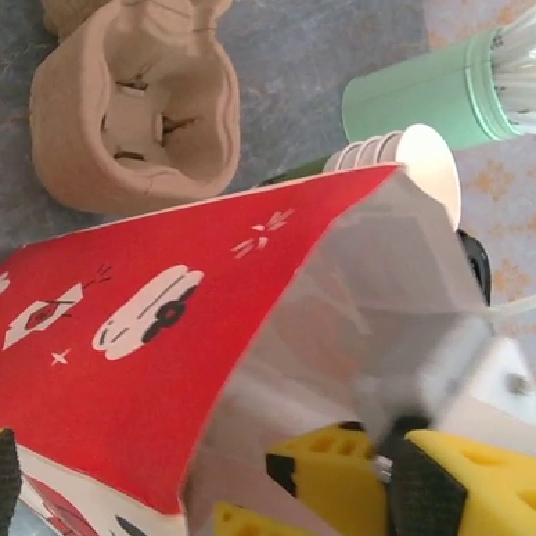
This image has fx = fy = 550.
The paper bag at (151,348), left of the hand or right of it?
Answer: Left.
